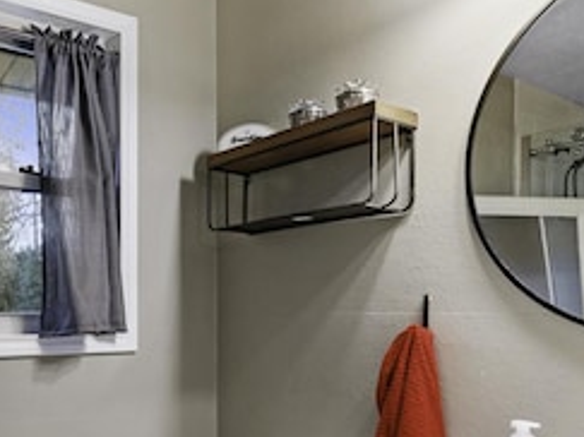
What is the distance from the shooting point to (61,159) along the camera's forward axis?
1672 mm

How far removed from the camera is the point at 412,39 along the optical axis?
5.47 feet

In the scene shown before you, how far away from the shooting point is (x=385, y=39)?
1720mm

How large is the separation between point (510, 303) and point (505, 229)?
6.3 inches

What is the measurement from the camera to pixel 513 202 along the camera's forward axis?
57.7 inches

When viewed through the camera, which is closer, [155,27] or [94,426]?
[94,426]

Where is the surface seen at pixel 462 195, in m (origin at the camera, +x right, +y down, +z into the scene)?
(0.36, -0.04, 1.54)

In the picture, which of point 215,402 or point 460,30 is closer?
point 460,30

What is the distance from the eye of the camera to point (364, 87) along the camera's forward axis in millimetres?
1609

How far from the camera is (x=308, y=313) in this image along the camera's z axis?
178 centimetres

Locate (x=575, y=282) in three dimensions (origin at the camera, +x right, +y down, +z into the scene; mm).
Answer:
(526, 143, 1357)

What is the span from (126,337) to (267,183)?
67 cm

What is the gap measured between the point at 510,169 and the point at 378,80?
43cm

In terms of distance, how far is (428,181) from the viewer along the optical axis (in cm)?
159

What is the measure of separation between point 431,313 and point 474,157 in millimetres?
368

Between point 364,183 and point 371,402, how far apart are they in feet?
1.90

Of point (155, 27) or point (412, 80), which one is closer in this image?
point (412, 80)

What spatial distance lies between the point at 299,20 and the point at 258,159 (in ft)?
1.40

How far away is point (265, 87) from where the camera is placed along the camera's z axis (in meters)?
2.01

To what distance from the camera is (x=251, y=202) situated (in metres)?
2.05

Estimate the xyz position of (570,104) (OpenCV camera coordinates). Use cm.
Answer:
(52, -21, 143)
